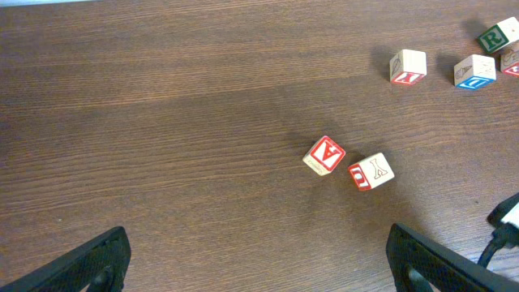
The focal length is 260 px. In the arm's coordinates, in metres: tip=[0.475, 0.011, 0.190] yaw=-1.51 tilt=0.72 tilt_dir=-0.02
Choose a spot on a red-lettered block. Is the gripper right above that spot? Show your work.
Red-lettered block: pixel (325, 154)
Spot straight below the gripper: (245, 225)
Error right in the image ≈ 0.083 m
Error up in the image ≈ 0.074 m
Image right, in the arm's axes = (cos(yaw), sin(yaw)) = (cos(-1.51), sin(-1.51)) = (0.061, -0.998)
Image up, in the arm's axes = (-sin(yaw), cos(yaw)) = (0.998, 0.061)
Move = error right × image right + error up × image up = 0.083 × (0.061, -0.998) + 0.074 × (0.998, 0.061) = (0.079, -0.078) m
Goal = tip + move = (0.475, 0.011) + (0.079, -0.078) = (0.554, -0.067) m
Length of the move = √(0.079² + (-0.078)²) = 0.111 m
Lined up (within 0.02 m)? 0.111 ≥ 0.02, so no
